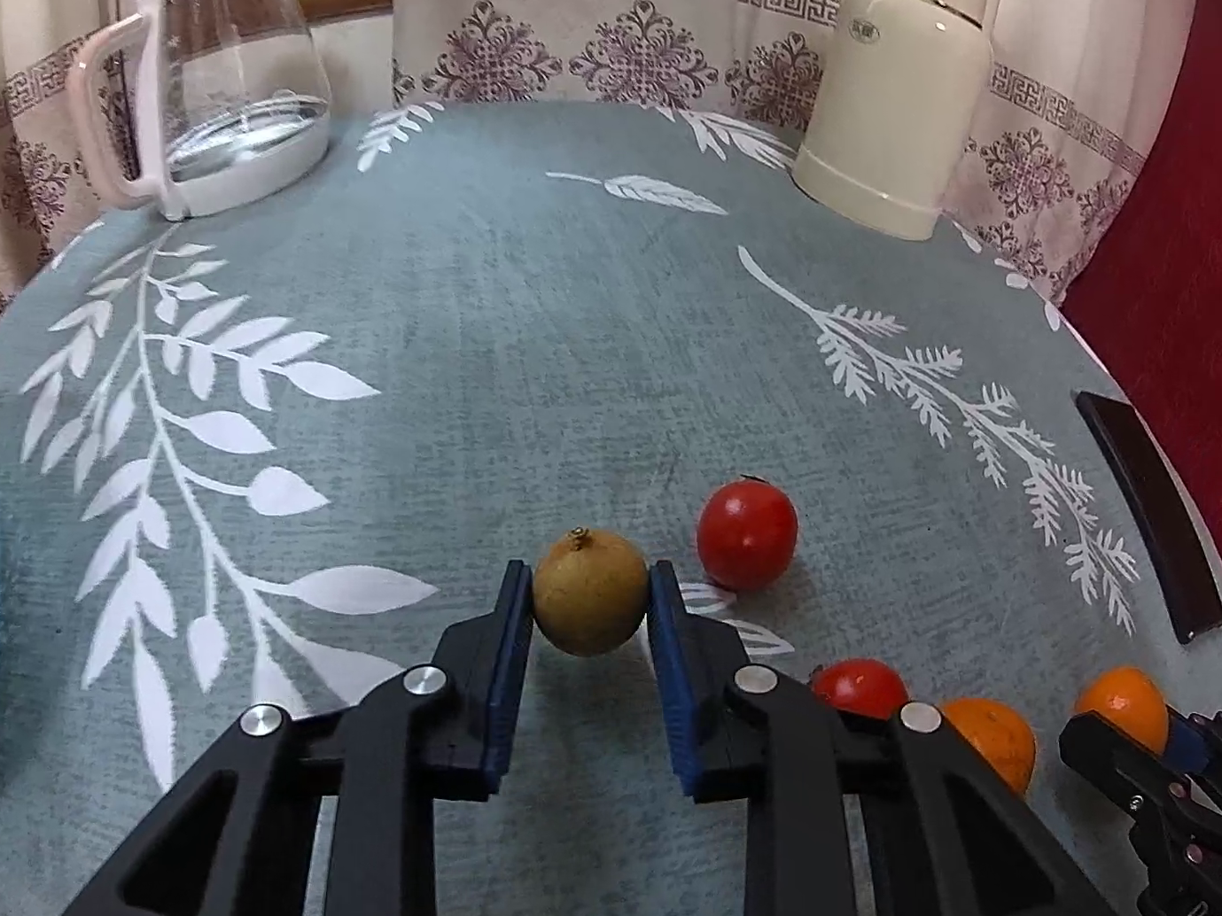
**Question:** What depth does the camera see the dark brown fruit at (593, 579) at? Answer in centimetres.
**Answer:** 10.9 centimetres

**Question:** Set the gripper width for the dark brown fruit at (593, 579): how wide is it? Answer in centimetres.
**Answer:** 2.4 centimetres

